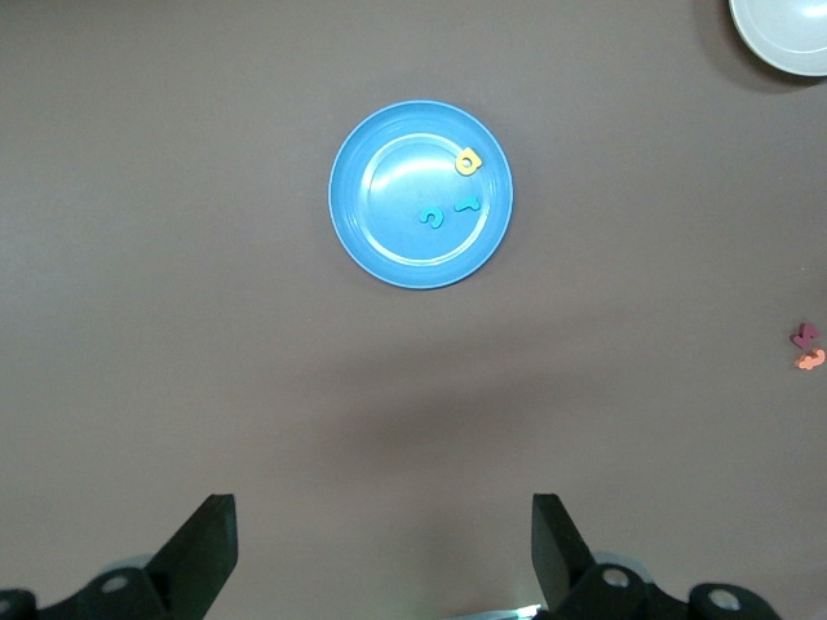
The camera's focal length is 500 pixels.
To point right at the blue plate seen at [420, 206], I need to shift 1.3 centimetres to the right and 14.8 centimetres up.
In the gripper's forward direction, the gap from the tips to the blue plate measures 40.4 centimetres.
